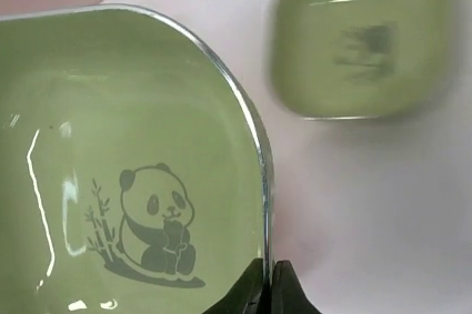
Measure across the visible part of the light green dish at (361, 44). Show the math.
Actual size ≈ 14.6 cm
Edge pixels: (273, 34), (450, 34)
Apparent size = 450 - 273 = 177 px
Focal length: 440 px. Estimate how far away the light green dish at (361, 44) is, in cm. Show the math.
Distance from the camera = focal length * actual size / apparent size = 440 * 14.6 / 177 = 36.3 cm
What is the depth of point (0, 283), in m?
0.191
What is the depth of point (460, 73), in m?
0.344
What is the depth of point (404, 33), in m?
0.358
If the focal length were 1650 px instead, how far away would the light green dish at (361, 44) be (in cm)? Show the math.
Distance from the camera = focal length * actual size / apparent size = 1650 * 14.6 / 177 = 136.1 cm
